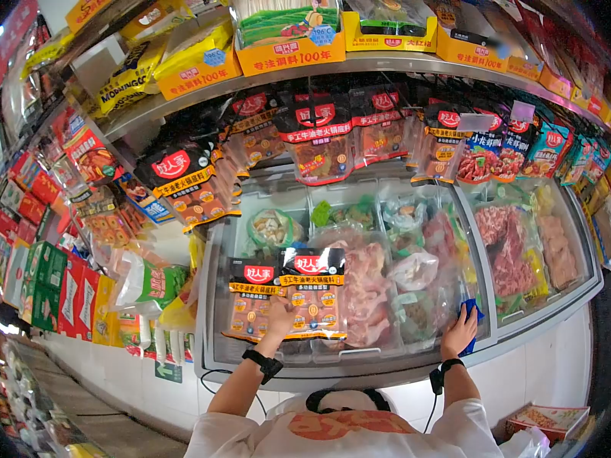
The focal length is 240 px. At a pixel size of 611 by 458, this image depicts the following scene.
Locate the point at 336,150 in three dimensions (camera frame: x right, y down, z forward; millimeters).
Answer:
(77, -189, 544)

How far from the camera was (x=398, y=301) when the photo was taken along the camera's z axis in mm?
717

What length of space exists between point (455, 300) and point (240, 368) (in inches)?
30.57

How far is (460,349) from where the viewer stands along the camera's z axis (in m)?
0.470

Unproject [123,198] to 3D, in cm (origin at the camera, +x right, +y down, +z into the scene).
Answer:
(-58.8, -9.9, 58.7)

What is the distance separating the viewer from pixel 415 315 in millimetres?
782

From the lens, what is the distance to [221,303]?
71.4 centimetres

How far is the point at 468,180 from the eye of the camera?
1.900 ft

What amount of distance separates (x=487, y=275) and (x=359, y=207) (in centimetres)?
58.8

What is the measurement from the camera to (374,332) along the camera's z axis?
705 millimetres

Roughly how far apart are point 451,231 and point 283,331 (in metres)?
0.733

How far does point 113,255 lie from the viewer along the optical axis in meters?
1.096

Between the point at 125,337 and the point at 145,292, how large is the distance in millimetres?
488

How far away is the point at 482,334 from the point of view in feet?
1.709

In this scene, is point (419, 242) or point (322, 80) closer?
point (322, 80)

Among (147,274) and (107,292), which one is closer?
(147,274)

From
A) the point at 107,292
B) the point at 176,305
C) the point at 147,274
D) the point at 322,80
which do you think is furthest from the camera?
the point at 107,292

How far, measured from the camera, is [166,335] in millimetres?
1050

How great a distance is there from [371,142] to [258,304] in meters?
0.528

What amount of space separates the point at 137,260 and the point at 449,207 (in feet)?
4.225

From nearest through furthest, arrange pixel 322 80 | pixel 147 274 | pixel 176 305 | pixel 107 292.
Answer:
pixel 322 80, pixel 176 305, pixel 147 274, pixel 107 292

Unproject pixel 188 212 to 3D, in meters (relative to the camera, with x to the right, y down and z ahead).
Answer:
(-0.320, -0.045, 0.586)
